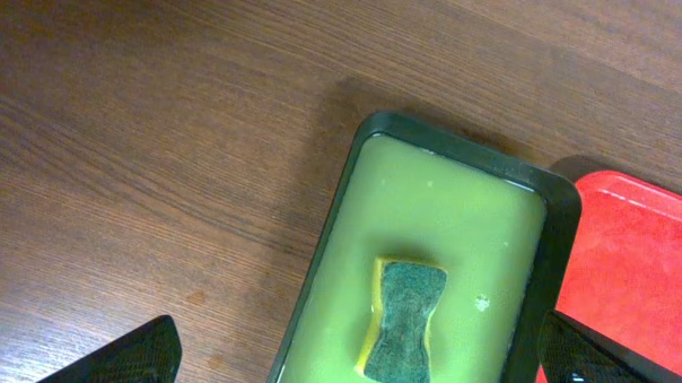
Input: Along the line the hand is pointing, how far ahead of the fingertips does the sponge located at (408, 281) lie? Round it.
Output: Projected onto the approach axis, the distance from the fingertips to the sponge located at (408, 281) comes to 15 centimetres.
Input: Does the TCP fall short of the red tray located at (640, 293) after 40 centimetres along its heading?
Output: no
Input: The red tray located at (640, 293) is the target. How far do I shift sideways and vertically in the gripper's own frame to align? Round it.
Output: To center the red tray located at (640, 293) on the tool axis, the gripper moves 25 centimetres right and 14 centimetres down.
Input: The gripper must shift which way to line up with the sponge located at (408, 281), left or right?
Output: To grasp the sponge located at (408, 281), the jaws have to slide right.
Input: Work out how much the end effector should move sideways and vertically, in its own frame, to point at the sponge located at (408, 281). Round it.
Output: In the tool frame, pointing the fingers straight at the sponge located at (408, 281) calls for a shift of 4 centimetres right and 10 centimetres down.
